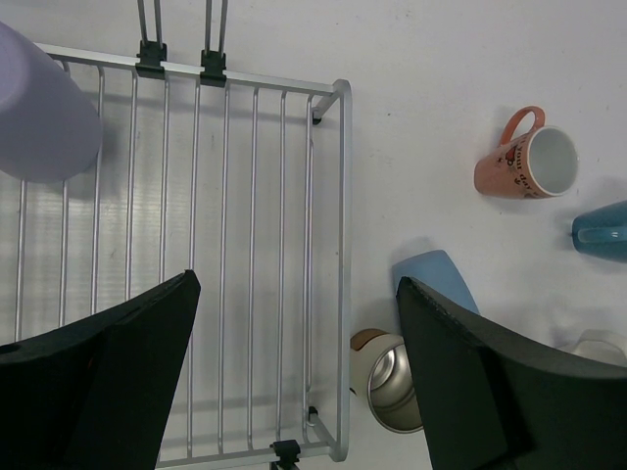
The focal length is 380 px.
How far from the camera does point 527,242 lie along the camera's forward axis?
46.4 cm

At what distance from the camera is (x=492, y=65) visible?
45.9 cm

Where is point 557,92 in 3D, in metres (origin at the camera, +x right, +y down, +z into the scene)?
(0.317, -0.187, 0.488)

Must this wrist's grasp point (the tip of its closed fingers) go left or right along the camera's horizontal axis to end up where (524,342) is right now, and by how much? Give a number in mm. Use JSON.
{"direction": "right", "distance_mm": 53}

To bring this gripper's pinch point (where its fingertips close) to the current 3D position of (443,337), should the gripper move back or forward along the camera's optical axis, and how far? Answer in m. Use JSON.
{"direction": "back", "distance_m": 0.051}

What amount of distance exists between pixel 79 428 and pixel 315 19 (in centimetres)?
41.6

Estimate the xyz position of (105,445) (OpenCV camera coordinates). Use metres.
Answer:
(-0.047, 0.047, 0.086)

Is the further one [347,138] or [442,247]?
[442,247]

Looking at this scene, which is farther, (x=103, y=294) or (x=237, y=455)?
(x=103, y=294)

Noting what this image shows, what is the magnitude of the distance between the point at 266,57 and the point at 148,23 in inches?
4.33

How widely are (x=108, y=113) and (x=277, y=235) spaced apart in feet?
0.605

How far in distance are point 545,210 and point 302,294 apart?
0.328 m

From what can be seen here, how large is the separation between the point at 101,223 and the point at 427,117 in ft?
1.146

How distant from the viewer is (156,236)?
33.9 centimetres

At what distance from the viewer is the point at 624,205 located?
424 millimetres

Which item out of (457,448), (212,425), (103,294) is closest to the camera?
(457,448)

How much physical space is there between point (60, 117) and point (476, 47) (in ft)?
1.453

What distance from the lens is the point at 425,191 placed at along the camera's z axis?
424 millimetres

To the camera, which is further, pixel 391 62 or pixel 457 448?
pixel 391 62

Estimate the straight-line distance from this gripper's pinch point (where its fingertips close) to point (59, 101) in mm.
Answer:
180

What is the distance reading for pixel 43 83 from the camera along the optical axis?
0.648 ft

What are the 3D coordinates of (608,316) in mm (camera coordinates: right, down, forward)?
(392, 105, 500)

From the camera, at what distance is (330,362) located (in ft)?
1.259

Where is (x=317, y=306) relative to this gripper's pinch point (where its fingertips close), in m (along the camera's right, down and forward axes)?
(0.012, 0.051, 0.233)

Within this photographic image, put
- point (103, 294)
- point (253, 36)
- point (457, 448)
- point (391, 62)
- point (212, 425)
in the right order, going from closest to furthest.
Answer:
point (457, 448) → point (103, 294) → point (212, 425) → point (253, 36) → point (391, 62)

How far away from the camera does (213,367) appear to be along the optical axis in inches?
13.77

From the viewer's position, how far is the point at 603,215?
1.436 feet
